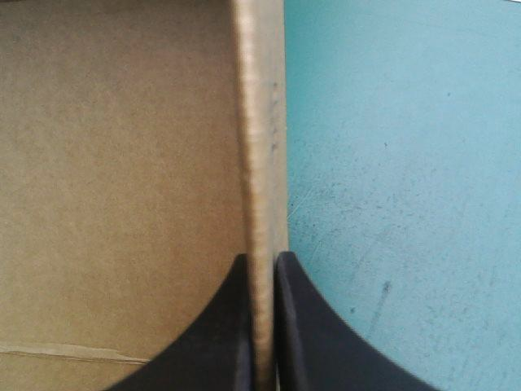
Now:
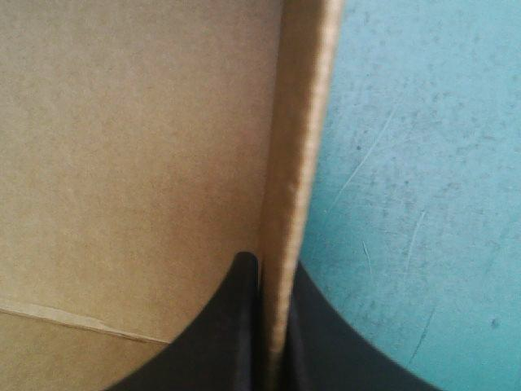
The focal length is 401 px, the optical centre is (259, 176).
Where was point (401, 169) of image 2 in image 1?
[311, 217]
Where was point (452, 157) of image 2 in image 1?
[337, 214]
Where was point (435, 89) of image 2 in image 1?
[332, 180]
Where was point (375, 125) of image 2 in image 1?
[300, 194]
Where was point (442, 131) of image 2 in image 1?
[333, 201]
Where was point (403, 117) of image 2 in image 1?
[314, 192]
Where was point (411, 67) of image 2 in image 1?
[321, 168]
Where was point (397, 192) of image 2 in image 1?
[307, 229]
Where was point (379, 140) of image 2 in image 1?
[301, 202]
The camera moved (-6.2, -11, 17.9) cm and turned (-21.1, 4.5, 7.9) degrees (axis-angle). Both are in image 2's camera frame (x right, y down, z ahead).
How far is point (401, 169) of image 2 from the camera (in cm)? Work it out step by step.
Same point in image 1: (311, 217)
Lens distortion: small
With the camera's turn undone = (311, 217) rotated by (21.1, -4.5, -7.9) degrees = (275, 62)
Parallax in x = 275 - 401 = -126 px
Pixels from centre = 275 - 259 = 16 px
Depth = (focal length × move right - pixels from centre × move ahead) / parallax = (401 × (-6.2) - 16 × 17.9) / (-126) = (-2486.2 - 286.4) / (-126) = -2772.6 / (-126) = 22.0 cm
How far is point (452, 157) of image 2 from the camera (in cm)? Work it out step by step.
Same point in image 1: (337, 214)
Lens distortion: small
With the camera's turn undone = (337, 214) rotated by (21.1, -4.5, -7.9) degrees = (301, 55)
Parallax in x = 301 - 452 = -151 px
Pixels from centre = 301 - 259 = 42 px
Depth = (focal length × move right - pixels from centre × move ahead) / parallax = (401 × (-6.2) - 42 × 17.9) / (-151) = (-2486.2 - 751.8) / (-151) = -3238 / (-151) = 21.4 cm
